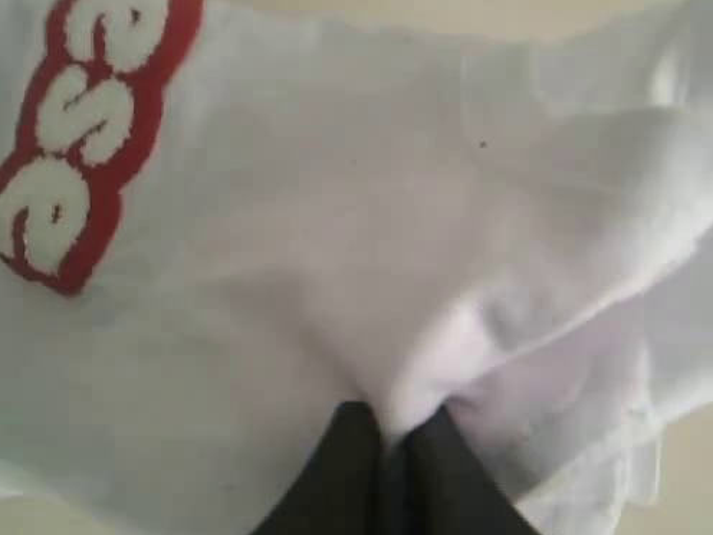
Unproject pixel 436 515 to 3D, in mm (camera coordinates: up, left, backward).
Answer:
(-29, -9, -82)

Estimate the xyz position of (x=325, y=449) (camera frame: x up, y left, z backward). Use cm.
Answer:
(-2.5, 0.4, -9.9)

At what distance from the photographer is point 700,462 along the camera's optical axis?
0.269m

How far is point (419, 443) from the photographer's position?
100 millimetres

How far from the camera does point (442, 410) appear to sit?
0.374ft

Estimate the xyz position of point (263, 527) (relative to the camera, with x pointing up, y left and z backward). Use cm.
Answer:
(-2.9, 1.0, -8.1)

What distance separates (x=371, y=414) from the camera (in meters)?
0.110

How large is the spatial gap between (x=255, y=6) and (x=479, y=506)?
0.915 feet

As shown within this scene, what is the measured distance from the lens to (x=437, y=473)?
0.091 meters

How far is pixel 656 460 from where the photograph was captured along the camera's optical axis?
26.9 centimetres

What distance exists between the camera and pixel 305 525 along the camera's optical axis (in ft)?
0.263

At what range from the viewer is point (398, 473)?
0.100m

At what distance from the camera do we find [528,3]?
0.291 m
